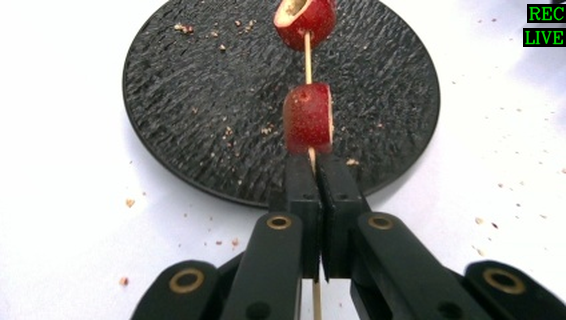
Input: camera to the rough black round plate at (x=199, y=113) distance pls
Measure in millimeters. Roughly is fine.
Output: Close to 182 millimetres.
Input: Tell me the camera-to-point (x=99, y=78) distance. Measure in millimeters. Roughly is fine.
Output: That's 206 millimetres.
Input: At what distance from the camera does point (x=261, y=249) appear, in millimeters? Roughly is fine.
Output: It's roughly 61 millimetres from the lens.
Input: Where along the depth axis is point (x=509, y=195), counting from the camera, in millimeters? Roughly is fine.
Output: 185 millimetres or so.
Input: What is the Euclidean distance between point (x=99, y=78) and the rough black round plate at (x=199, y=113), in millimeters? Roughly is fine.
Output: Best guess: 88 millimetres.
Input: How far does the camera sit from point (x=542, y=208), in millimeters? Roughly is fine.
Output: Depth: 182 millimetres.
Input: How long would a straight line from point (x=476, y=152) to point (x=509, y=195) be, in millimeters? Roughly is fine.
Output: Roughly 34 millimetres.
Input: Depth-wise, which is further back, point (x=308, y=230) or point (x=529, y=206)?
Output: Point (x=529, y=206) lies farther out.
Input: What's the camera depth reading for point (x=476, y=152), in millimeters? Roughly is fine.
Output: Roughly 199 millimetres from the viewpoint.
